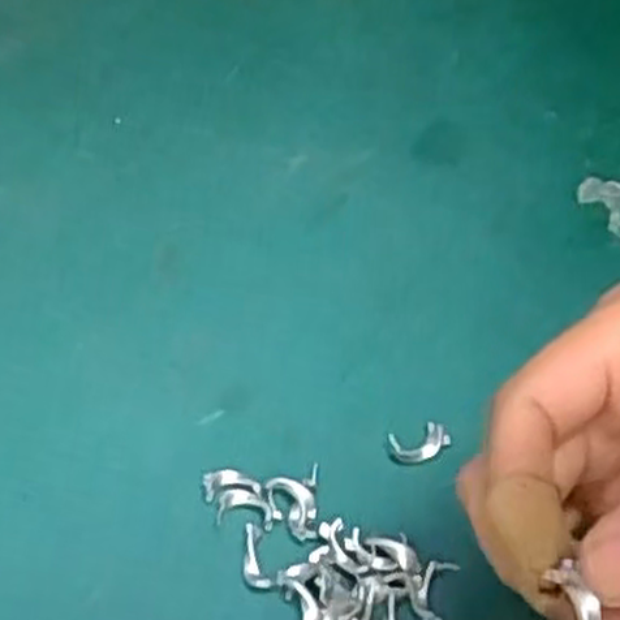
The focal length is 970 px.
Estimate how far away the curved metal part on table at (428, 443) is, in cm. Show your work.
Opposite edges: (388, 454), (450, 435)
Physical size ≈ 2.2 cm
Size in the image = √((450 − 388)² + (454 − 435)²) = 65 px
Distance = focal length × physical size ÷ size in the image = 970 × 2.2 ÷ 65 = 32.8 cm
